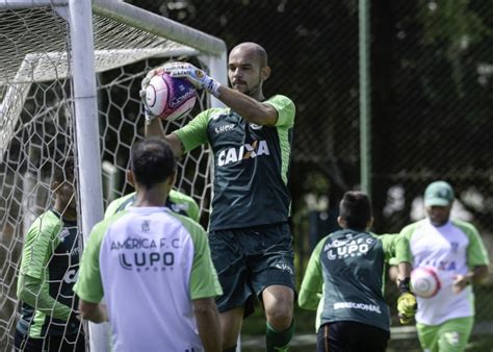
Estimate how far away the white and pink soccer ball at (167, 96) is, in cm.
1050.0
